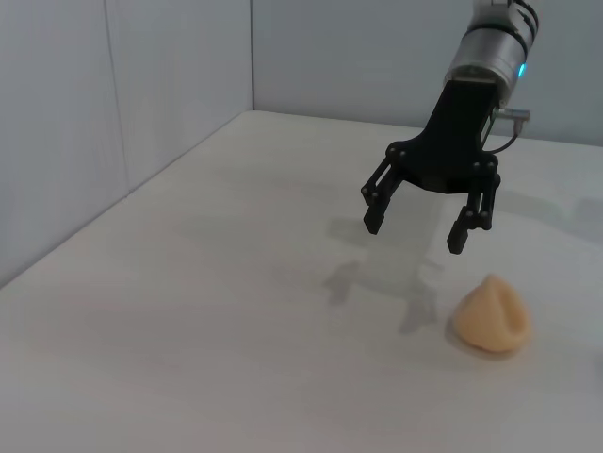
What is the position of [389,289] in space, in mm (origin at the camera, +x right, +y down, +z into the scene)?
(83, 53, 506)

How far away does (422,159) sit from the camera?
0.437 metres

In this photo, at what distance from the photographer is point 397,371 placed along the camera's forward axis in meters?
0.416

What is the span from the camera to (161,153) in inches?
27.45

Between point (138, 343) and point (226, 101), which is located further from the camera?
point (226, 101)

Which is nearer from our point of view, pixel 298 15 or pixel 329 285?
pixel 329 285

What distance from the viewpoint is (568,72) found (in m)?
0.792

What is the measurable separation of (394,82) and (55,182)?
532 millimetres

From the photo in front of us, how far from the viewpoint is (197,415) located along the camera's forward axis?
37.4 cm

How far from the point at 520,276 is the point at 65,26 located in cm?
46.5

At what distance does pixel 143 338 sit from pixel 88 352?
0.040m

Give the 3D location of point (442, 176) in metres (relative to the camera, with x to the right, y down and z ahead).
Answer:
(0.109, -0.039, 0.427)

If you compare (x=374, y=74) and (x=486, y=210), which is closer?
(x=486, y=210)

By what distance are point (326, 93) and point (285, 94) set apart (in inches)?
2.62

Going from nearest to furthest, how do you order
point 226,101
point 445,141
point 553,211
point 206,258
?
point 445,141 → point 206,258 → point 553,211 → point 226,101

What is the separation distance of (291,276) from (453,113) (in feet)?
0.643

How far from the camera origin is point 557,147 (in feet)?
2.706

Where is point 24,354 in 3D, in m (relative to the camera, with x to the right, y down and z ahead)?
(-0.196, 0.090, 0.419)

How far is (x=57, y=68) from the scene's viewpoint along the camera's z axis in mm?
506

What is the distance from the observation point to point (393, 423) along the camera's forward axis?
374 millimetres

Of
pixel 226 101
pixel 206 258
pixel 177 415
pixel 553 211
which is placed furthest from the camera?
pixel 226 101

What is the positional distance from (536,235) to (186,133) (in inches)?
17.24

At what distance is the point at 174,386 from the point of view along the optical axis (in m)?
0.396
